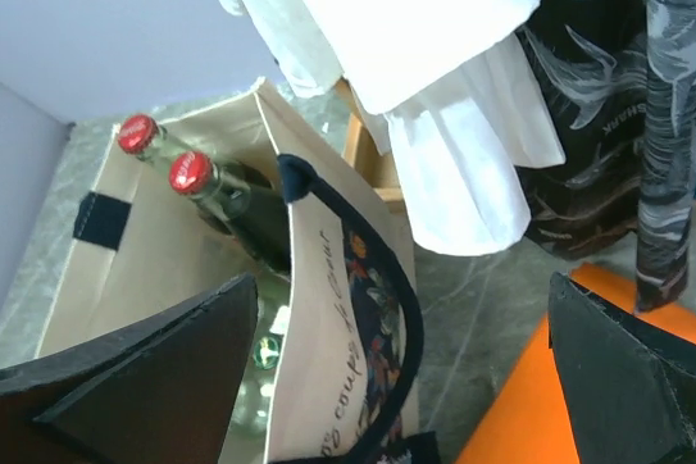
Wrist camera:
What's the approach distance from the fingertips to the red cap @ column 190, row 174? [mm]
127 mm.
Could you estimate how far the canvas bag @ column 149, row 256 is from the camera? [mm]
395 mm.
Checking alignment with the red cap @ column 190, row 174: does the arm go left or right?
Left.
